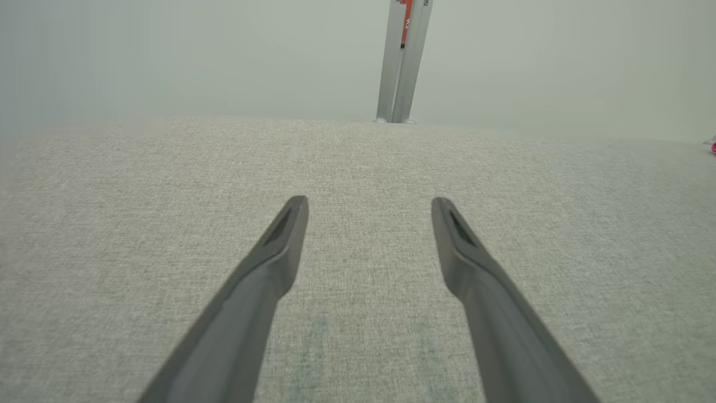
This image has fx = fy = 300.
As seen in the photo, which lies farther from the camera: the metal post at pixel <403, 53> or pixel <93, 325>? Format: JSON -> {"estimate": "metal post at pixel <403, 53>"}
Which one is closer up, pixel <331, 375> or pixel <41, 95>? Format: JSON -> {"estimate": "pixel <331, 375>"}
how far is the metal post at pixel <403, 53> from pixel <331, 375> in real life
(Unit: centimeters) Round it. Format: JSON -> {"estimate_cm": 60}
So how far away from us is pixel <70, 106> in this picture (centimeters)? Round it. Format: JSON -> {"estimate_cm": 57}
Compute the depth of pixel <406, 23> in camera coordinates. (Unit: centimeters) Round it. Format: JSON -> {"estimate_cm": 55}
Of pixel <188, 212> and pixel <652, 115>, which is a longer way from the camera? Format: JSON -> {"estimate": "pixel <652, 115>"}
How far is pixel <406, 23> located from pixel <652, 115> (centimeters)? Round it. Format: JSON -> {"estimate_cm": 71}
